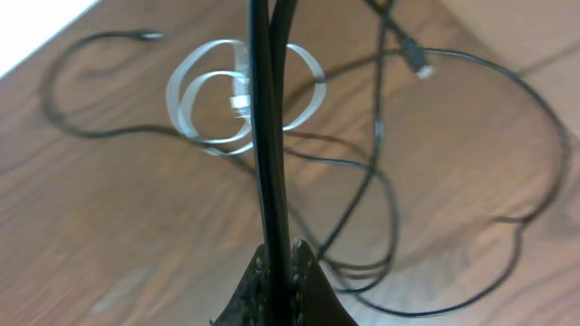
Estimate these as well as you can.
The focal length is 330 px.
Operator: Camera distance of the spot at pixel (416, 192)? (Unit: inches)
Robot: About 14.9 inches.
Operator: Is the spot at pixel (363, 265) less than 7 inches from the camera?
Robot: no
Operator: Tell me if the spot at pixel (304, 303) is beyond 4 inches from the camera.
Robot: no
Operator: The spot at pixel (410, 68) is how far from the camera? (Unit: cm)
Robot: Close to 39.3 centimetres.
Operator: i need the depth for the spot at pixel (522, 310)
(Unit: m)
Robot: Approximately 0.365 metres.
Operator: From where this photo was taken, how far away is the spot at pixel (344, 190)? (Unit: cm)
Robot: About 37.9 centimetres.
